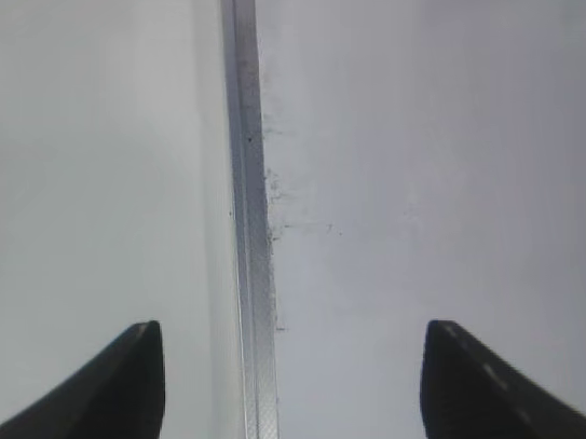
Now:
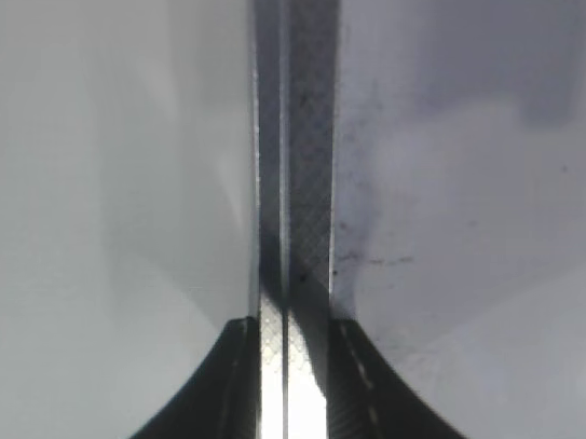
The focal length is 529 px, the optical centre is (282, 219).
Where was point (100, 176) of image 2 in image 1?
[169, 105]
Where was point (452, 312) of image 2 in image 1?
[320, 164]
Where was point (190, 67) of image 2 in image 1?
[205, 62]
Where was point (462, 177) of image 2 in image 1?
[316, 103]
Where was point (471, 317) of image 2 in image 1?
[329, 167]
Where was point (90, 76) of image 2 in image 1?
[167, 66]
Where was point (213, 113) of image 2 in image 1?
[214, 79]
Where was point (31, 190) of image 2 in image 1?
[142, 111]
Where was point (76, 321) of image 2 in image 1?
[155, 170]
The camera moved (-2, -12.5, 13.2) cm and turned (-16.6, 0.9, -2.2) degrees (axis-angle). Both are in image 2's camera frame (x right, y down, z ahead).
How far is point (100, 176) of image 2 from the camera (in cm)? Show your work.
Same point in image 1: (169, 105)
Lens distortion: small
Corrected for the turn = (169, 105) rotated by (16.6, -0.9, 2.2) degrees = (155, -77)
Parallax in y = -77 - 176 = -253 px
Pixels from centre = -77 - 219 = -296 px
Depth = (focal length * move down - pixels from centre * move ahead) / parallax = (529 * (-12.5) - (-296) * 13.2) / (-253) = (-6612.5 - (-3907.2)) / (-253) = -2705.3 / (-253) = 10.7 cm
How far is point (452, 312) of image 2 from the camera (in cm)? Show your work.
Same point in image 1: (320, 164)
Lens distortion: small
Corrected for the turn = (320, 164) rotated by (16.6, -0.9, 2.2) degrees = (320, 1)
Parallax in y = 1 - 312 = -311 px
Pixels from centre = 1 - 219 = -218 px
Depth = (focal length * move down - pixels from centre * move ahead) / parallax = (529 * (-12.5) - (-218) * 13.2) / (-311) = (-6612.5 - (-2877.6)) / (-311) = -3734.9 / (-311) = 12.0 cm
